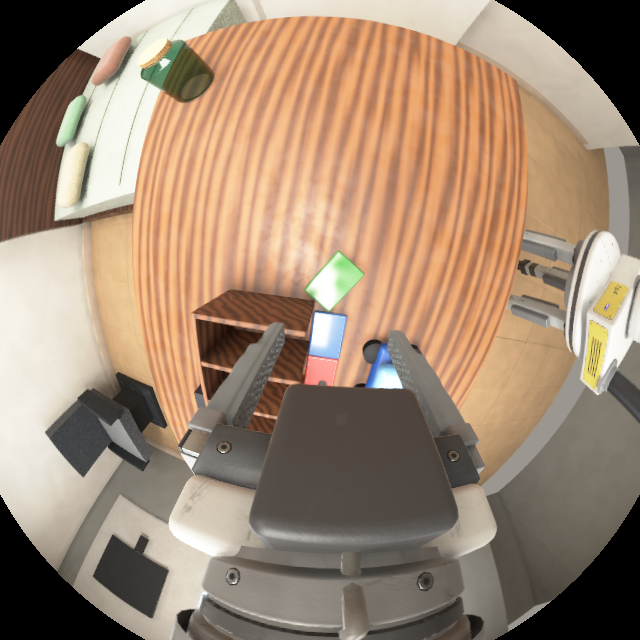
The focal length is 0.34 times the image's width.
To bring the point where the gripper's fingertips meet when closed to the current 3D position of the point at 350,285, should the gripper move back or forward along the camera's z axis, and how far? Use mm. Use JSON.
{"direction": "forward", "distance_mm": 189}

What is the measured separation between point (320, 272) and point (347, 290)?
0.054 meters

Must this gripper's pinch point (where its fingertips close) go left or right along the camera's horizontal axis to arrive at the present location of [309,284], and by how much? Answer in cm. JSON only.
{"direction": "left", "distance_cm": 3.0}

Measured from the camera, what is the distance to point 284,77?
0.220m

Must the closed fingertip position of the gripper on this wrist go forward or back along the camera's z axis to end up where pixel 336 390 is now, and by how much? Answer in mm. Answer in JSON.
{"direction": "back", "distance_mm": 120}

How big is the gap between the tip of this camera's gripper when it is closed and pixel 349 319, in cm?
22.4

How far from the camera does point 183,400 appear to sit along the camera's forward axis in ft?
1.661

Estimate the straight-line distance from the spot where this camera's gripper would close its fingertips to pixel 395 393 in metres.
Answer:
0.122

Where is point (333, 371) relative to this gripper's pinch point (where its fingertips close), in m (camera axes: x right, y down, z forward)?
(0.013, 0.088, 0.252)

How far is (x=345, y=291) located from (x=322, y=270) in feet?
0.169

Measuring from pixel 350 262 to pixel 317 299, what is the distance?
83 mm

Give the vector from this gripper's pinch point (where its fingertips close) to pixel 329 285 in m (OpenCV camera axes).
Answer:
(0.003, -0.069, 0.191)

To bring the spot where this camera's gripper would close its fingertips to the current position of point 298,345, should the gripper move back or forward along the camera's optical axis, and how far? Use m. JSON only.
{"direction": "forward", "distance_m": 0.212}

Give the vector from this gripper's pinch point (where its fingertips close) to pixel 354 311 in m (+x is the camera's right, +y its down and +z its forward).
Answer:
(0.048, -0.027, 0.214)

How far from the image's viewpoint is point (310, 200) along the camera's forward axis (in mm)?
317

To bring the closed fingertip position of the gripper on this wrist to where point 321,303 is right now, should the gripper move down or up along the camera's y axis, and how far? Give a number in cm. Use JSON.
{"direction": "up", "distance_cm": 4.1}

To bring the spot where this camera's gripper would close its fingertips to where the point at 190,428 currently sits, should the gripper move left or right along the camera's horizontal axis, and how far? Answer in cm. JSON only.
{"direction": "left", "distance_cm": 6.1}

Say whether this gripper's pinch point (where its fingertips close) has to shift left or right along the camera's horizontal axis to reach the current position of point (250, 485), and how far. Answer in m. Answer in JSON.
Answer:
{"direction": "left", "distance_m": 0.030}

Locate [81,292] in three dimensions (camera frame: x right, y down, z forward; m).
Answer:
(-2.156, -0.249, 1.124)

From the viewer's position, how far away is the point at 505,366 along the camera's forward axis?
1.283 metres
